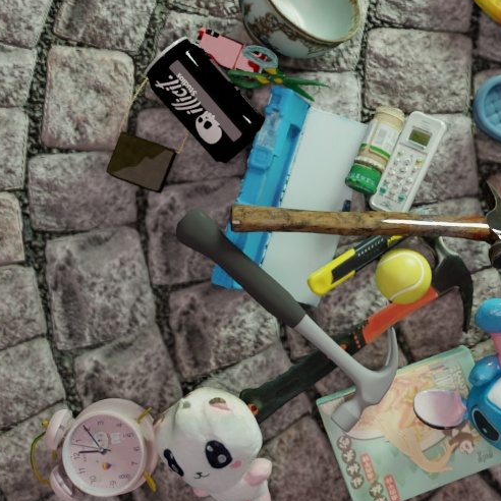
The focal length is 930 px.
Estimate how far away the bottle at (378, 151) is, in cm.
114.2
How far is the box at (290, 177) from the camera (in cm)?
112.7
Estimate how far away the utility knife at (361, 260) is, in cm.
114.3
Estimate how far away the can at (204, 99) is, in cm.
113.6
